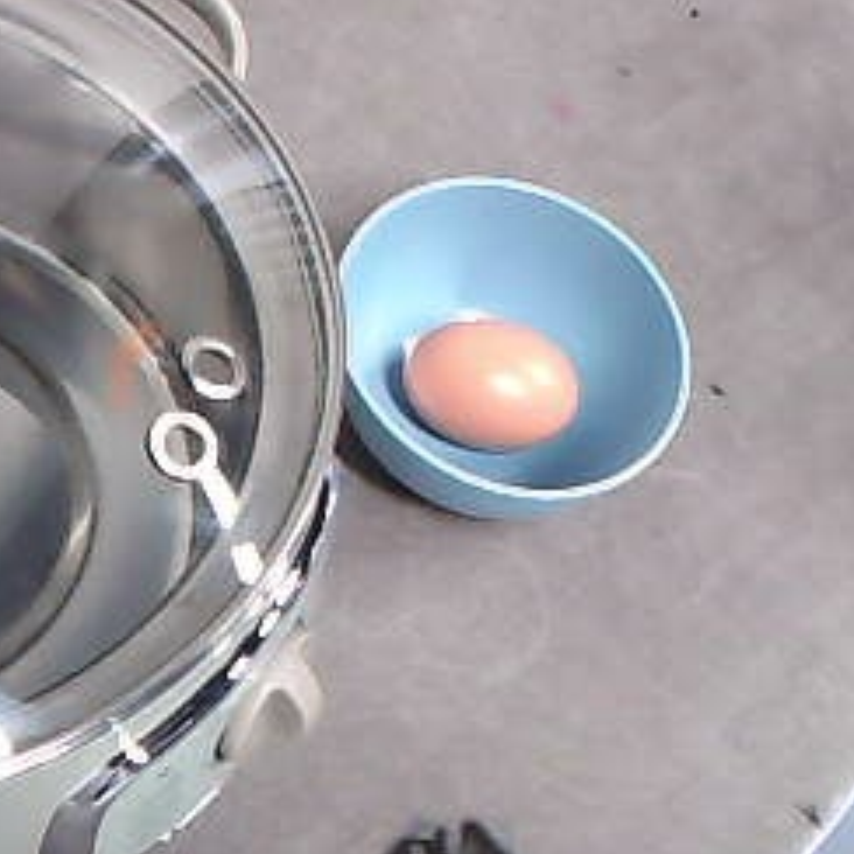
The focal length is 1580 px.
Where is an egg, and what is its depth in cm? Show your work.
Pixel: (495, 383)
Edge pixels: (404, 385), (579, 385)
Size in the image = 579 - 404 = 175 px
Physical size ≈ 5.8 cm
Distance from the camera = focal length · physical size / size in the image = 1580 · 5.8 / 175 = 52.4 cm
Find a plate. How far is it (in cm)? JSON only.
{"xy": [635, 330], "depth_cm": 53.2}
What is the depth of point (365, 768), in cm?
49.0
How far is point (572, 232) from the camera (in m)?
0.536
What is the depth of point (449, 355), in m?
0.512
